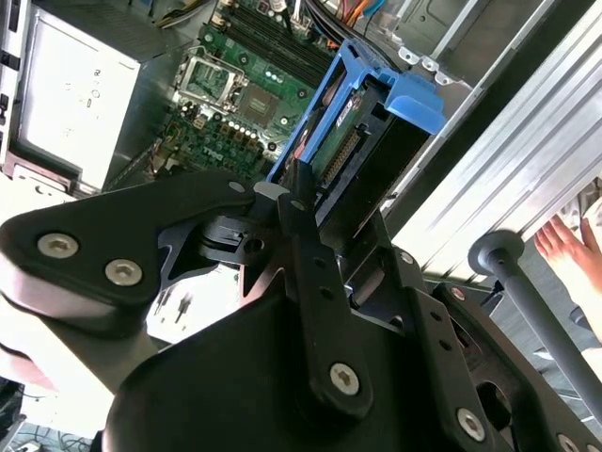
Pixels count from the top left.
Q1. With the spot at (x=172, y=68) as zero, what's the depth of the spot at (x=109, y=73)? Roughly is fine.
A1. Approximately -0.09m.

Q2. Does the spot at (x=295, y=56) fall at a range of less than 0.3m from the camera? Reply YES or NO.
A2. NO.

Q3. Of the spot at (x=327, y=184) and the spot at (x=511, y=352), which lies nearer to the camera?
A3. The spot at (x=511, y=352).

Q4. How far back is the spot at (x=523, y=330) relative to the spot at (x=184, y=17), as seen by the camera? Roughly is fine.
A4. Approximately 1.51m.

